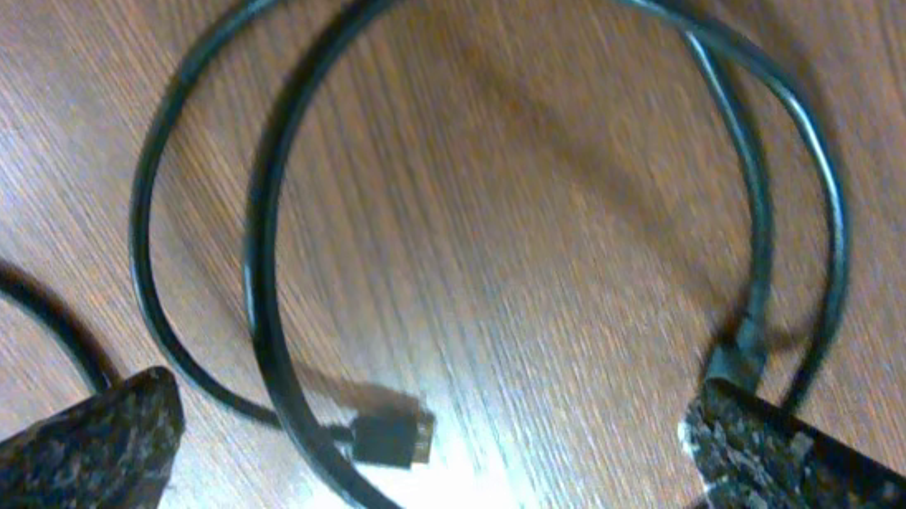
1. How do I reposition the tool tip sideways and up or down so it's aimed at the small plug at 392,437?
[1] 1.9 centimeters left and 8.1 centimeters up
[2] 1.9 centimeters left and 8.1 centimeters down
2
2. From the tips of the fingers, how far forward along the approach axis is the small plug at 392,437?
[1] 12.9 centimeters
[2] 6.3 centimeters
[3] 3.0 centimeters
2
